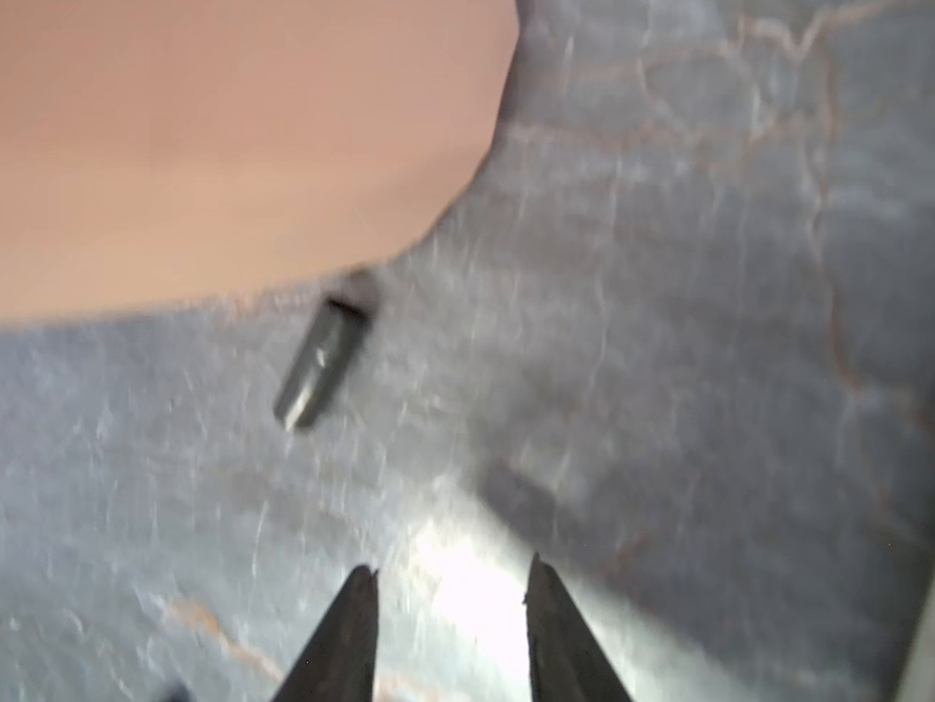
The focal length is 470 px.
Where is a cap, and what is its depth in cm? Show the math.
Position in the image: (324, 359)
Edge pixels: (287, 429), (350, 304)
Size in pixels = sqrt((350 - 287)^2 + (429 - 304)^2) = 140 px
True size: about 3.9 cm
Distance = focal length * true size / size in pixels = 470 * 3.9 / 140 = 13.1 cm
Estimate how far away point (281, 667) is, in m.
0.144
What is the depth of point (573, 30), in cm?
11.0
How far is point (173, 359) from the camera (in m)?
0.160
